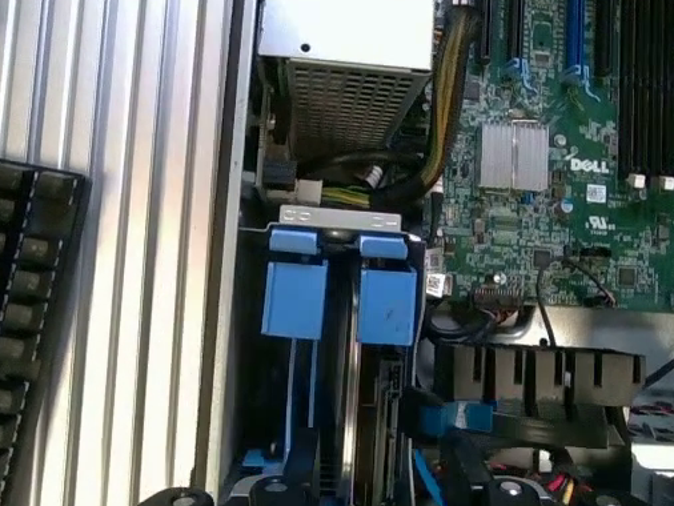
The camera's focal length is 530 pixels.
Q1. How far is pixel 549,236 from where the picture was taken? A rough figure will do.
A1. It's 0.33 metres away.

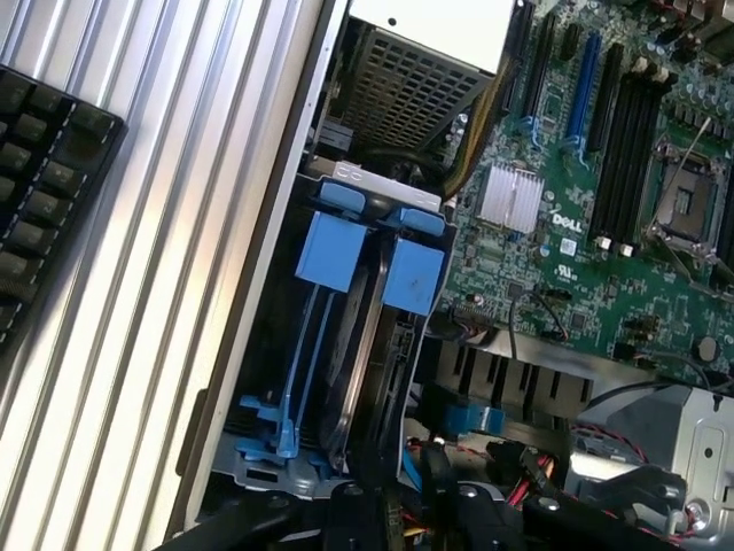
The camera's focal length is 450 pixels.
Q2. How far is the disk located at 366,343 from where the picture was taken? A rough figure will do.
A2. It's 0.18 metres away.

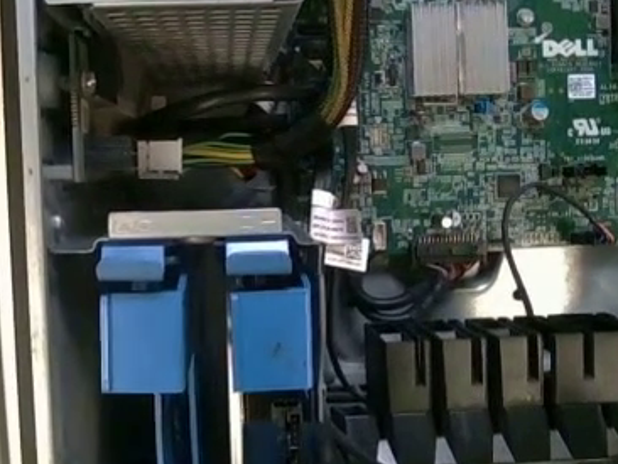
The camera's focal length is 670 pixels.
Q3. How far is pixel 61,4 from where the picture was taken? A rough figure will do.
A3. It's 0.15 metres away.

